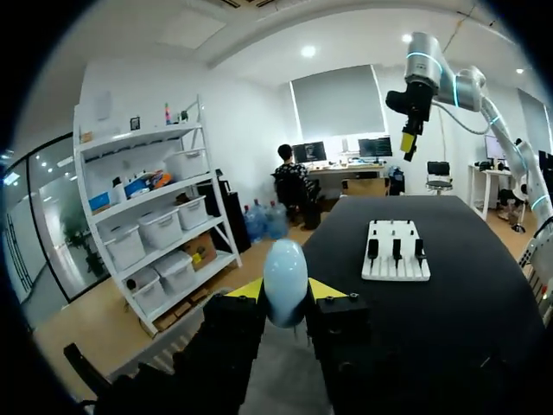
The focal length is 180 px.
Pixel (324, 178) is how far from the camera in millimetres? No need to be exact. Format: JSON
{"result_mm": 3109}
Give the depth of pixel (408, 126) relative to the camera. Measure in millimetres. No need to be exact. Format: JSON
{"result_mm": 279}
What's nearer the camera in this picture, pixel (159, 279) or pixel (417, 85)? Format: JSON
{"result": "pixel (417, 85)"}
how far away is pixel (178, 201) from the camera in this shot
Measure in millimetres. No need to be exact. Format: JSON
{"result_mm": 1451}
